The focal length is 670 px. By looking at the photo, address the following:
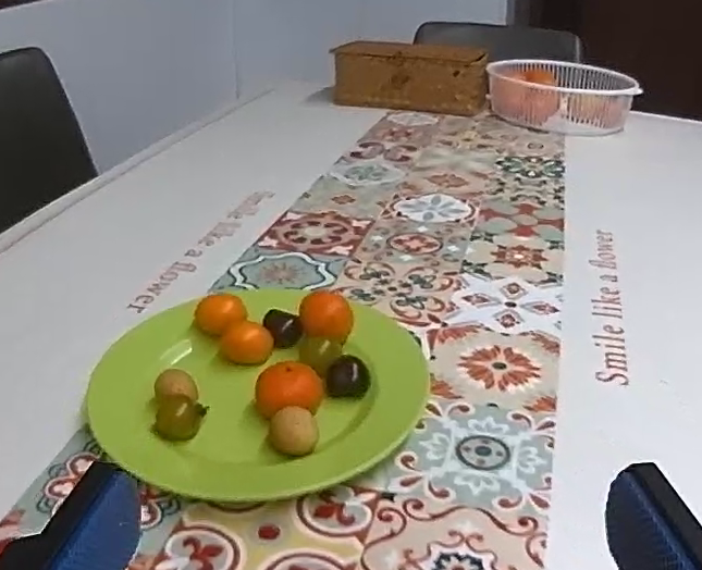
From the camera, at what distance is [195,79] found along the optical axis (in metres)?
1.884

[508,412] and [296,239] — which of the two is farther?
[296,239]

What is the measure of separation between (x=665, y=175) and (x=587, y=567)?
682 millimetres

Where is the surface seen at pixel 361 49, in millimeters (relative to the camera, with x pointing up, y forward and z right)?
(409, 1117, 17)

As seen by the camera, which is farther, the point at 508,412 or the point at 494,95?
the point at 494,95

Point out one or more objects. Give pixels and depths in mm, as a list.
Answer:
- white basket (566, 97): 950 mm
- woven box (410, 77): 1082 mm
- green plate (147, 401): 418 mm

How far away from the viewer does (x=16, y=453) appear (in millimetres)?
382

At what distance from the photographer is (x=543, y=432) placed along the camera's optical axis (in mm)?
401

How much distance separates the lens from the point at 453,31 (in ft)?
4.409

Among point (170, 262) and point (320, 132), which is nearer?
point (170, 262)

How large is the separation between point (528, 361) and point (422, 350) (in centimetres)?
7.7

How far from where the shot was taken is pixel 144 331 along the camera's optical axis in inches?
18.58

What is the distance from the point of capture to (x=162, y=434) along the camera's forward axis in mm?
385

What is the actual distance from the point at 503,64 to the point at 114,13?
0.972 meters

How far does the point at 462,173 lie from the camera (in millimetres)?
824

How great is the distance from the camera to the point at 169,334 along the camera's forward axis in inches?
18.66

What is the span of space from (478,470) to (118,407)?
22.5 centimetres

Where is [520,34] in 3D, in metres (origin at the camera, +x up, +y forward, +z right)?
(0.531, 1.319, 0.356)
